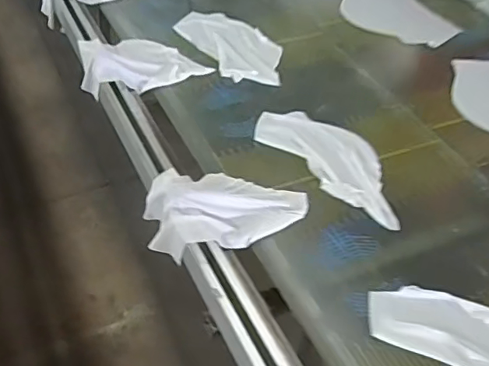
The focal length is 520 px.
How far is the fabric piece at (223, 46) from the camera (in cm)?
141.1
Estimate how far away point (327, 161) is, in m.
1.113
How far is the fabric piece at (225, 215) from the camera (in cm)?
101.4
